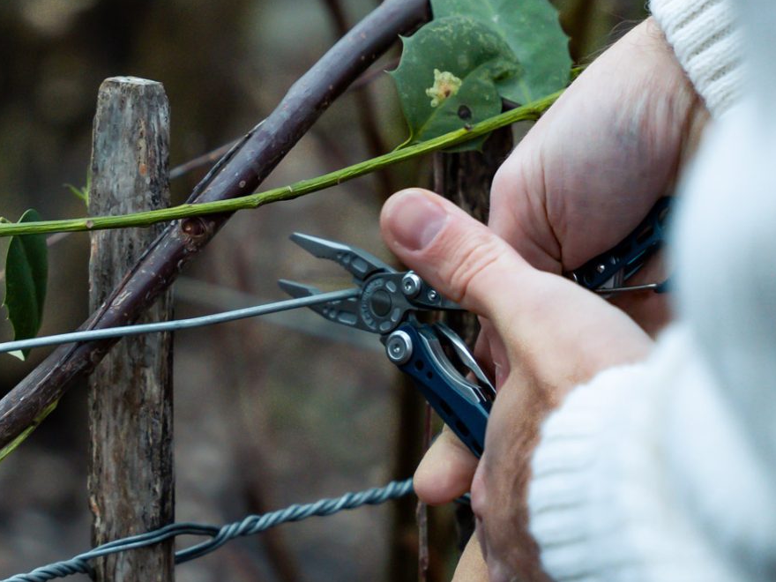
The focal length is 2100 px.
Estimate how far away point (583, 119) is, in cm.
61.4
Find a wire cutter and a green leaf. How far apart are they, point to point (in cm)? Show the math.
Wire cutter: pixel (438, 341), depth ~ 61.1 cm
Green leaf: pixel (501, 7), depth ~ 65.7 cm
Gap across the image ~ 10.4 cm
Depth gap = 65.7 - 61.1 = 4.6 cm
Distance = sqrt(gap across the image**2 + depth gap**2) = sqrt(10.4**2 + 4.6**2) = 11.4 cm
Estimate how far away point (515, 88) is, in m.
0.640
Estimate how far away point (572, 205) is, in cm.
61.8
